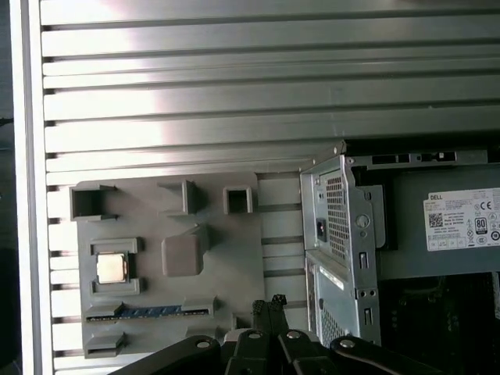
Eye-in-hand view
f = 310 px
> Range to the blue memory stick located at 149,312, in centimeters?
35.4 centimeters or so.
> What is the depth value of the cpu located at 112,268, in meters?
Close to 0.354 meters.
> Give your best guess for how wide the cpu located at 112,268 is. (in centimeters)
Around 3.6 centimeters across.
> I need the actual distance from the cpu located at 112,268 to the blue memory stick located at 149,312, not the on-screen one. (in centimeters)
The distance is about 6.6 centimeters.
